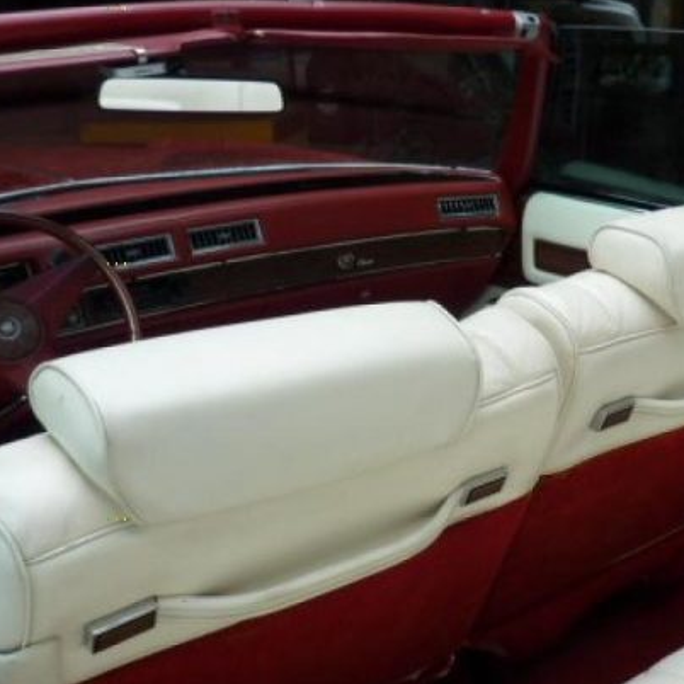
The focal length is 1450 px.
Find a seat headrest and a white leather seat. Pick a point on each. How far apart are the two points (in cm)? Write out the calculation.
Seat headrest: pixel (257, 405), depth ~ 130.2 cm
White leather seat: pixel (216, 569), depth ~ 139.4 cm
Gap in the image plane ~ 16.4 cm
Depth gap = 139.4 - 130.2 = 9.2 cm
Total distance = sqrt(gap in the image plane**2 + depth gap**2) = sqrt(16.4**2 + 9.2**2) = 18.8 cm
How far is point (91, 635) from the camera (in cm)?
133.6
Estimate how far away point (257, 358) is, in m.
1.33
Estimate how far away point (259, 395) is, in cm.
130.2
